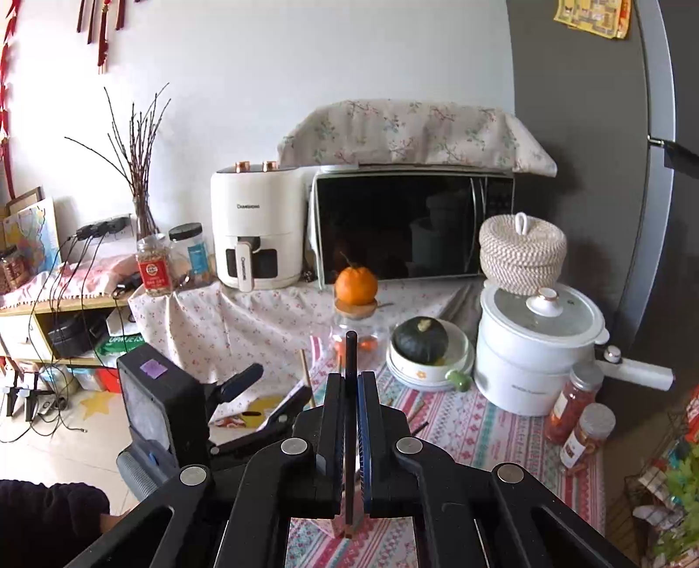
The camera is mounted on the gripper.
> Can I get the width of the dark squash near 420,340? (in millimeters) Tell me briefly.
Maybe 110 millimeters.
> How far does the white pot near 532,340 sit from the microwave near 399,221? (in millimeters) Tell me briefly.
~389 millimeters
> Pick the farther one: the dark squash near 420,340 or the microwave. Tell me briefly.
The microwave.
